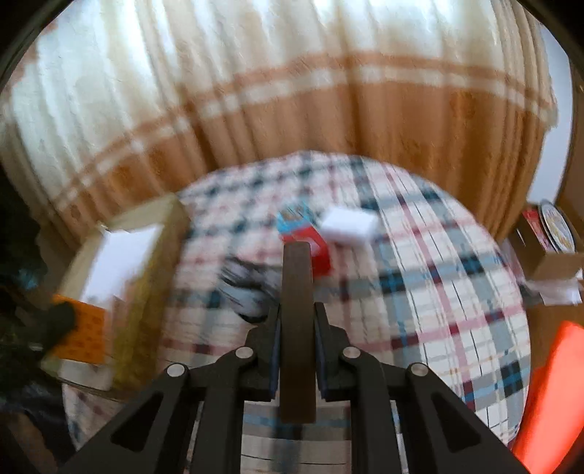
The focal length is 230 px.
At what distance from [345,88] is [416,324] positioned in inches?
16.94

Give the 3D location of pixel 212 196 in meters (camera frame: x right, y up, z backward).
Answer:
(-0.140, 0.094, -0.359)

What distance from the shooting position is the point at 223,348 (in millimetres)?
170

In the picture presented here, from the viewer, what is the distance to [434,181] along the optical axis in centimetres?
50.2

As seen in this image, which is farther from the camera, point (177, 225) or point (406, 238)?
point (177, 225)

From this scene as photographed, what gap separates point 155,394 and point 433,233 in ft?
0.800

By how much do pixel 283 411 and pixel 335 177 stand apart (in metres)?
0.292

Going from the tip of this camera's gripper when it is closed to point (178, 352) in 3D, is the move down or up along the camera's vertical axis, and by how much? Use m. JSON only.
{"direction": "down", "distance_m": 0.058}

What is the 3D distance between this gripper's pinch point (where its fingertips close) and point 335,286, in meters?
0.071

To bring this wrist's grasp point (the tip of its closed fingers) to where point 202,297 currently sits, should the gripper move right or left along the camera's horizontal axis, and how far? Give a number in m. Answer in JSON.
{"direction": "left", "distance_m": 0.096}

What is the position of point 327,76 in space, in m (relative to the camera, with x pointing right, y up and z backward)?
(0.056, 0.294, -0.288)

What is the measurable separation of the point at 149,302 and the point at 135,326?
34 millimetres

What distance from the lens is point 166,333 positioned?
0.190 metres

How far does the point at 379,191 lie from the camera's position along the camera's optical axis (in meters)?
0.262

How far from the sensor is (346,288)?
0.609 ft

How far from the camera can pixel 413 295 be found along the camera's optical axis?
0.527 feet

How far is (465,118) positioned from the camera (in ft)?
1.210

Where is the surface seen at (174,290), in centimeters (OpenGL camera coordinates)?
(-13.8, -4.5, -23.0)

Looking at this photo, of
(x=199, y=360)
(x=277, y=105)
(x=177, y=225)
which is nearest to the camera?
(x=199, y=360)

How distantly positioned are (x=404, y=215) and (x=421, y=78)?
0.377 m

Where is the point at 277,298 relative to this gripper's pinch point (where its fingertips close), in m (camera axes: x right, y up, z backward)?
(-0.014, 0.000, -0.040)

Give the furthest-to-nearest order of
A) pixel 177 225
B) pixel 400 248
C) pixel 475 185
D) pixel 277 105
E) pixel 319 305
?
pixel 475 185
pixel 277 105
pixel 177 225
pixel 400 248
pixel 319 305

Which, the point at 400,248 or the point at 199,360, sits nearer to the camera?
the point at 199,360

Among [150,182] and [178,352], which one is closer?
[178,352]

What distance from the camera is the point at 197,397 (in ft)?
0.206

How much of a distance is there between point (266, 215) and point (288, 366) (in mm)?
224

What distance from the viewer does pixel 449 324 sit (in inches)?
5.20
